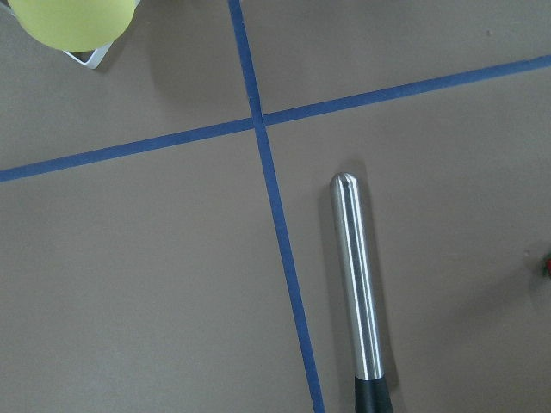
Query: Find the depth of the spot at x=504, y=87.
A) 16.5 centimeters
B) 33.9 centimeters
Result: B
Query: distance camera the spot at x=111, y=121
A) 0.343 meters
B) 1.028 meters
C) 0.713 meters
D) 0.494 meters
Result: A
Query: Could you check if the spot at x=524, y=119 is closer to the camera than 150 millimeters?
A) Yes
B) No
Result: B
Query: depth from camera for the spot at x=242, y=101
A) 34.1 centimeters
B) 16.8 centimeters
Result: A
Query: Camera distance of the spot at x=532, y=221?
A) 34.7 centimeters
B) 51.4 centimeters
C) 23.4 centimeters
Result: A
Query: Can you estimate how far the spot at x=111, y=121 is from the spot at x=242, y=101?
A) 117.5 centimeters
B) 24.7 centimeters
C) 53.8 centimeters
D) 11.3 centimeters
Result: D
